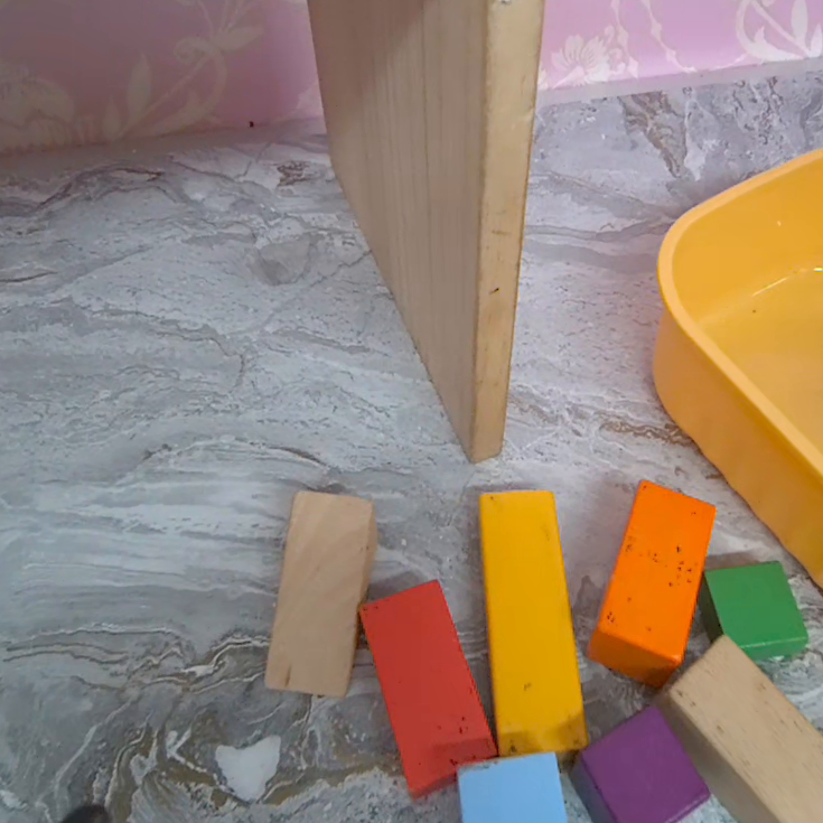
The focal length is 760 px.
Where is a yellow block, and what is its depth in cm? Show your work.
Location: (520, 532)
Opposite edges: (488, 627), (571, 619)
Span in pixels = √((571 − 488)² + (627 − 619)²) = 83 px
Actual span ≈ 2.9 cm
Depth = focal length × actual span / span in pixels = 760 × 2.9 / 83 = 26.6 cm
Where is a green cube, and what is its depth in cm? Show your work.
Location: (751, 592)
Opposite edges: (713, 620), (797, 606)
Span in pixels = √((797 − 713)² + (620 − 606)²) = 85 px
Actual span ≈ 3.1 cm
Depth = focal length × actual span / span in pixels = 760 × 3.1 / 85 = 27.7 cm
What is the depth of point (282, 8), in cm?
41.8
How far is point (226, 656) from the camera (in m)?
0.269
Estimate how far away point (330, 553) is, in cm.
27.1
